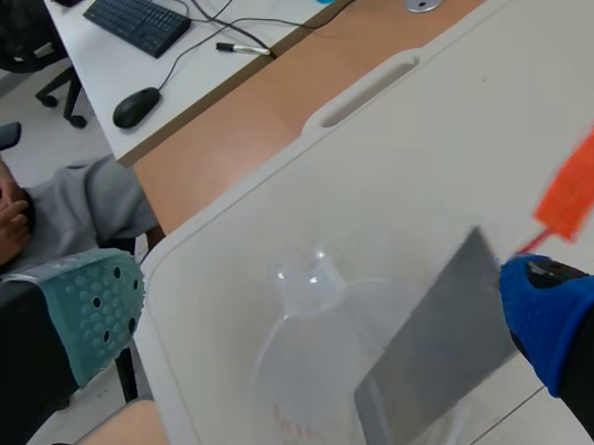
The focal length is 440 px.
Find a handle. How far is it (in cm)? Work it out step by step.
Position in the image: (406, 59)
Edges: (302, 135), (418, 50)
Size in pixels = √((418 - 302)² + (135 - 50)²) = 144 px
Actual size ≈ 12.8 cm
Depth = focal length · actual size / size in pixels = 440 · 12.8 / 144 = 39.1 cm
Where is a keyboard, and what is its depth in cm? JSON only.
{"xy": [130, 17], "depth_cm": 103.1}
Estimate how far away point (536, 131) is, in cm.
31.3
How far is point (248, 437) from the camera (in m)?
0.28
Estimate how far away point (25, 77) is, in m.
2.73
